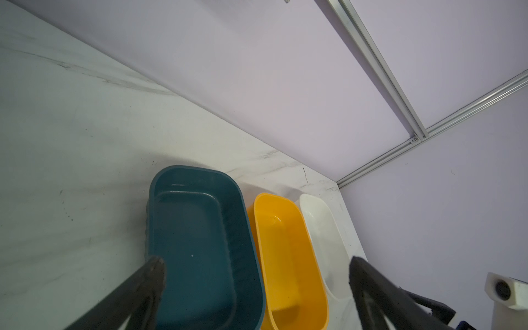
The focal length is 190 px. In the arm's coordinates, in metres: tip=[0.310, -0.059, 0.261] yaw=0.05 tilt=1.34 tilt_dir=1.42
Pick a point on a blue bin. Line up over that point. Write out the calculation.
Blue bin: at (198, 229)
Going straight down, the gripper lands at: (129, 328)
Gap right in the picture ≈ 0.055 m
Gap up in the picture ≈ 0.131 m
Picture right, in the arm's axes = (cos(yaw), sin(yaw)) = (cos(0.05), sin(0.05)) = (0.999, 0.050)
Picture up, in the arm's axes = (-sin(yaw), cos(yaw)) = (-0.050, 0.999)
Move = gap right · picture right + gap up · picture up = 0.055 · (0.999, 0.050) + 0.131 · (-0.050, 0.999) = (0.048, 0.134) m
Target = tip + move = (0.310, -0.059) + (0.048, 0.134) = (0.358, 0.075) m
Length of the move = √(0.048² + 0.134²) = 0.142 m
Lined up before the move (within 0.02 m)? 0.142 ≥ 0.02, so no
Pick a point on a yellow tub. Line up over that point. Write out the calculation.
Yellow tub: at (296, 297)
Going straight down, the gripper lands at: (129, 328)
Gap right in the picture ≈ 0.303 m
Gap up in the picture ≈ 0.066 m
Picture right, in the arm's axes = (cos(yaw), sin(yaw)) = (cos(0.05), sin(0.05)) = (0.999, 0.050)
Picture up, in the arm's axes = (-sin(yaw), cos(yaw)) = (-0.050, 0.999)
Move = gap right · picture right + gap up · picture up = 0.303 · (0.999, 0.050) + 0.066 · (-0.050, 0.999) = (0.299, 0.081) m
Target = tip + move = (0.310, -0.059) + (0.299, 0.081) = (0.609, 0.022) m
Length of the move = √(0.299² + 0.081²) = 0.310 m
Lined up before the move (within 0.02 m)? 0.310 ≥ 0.02, so no
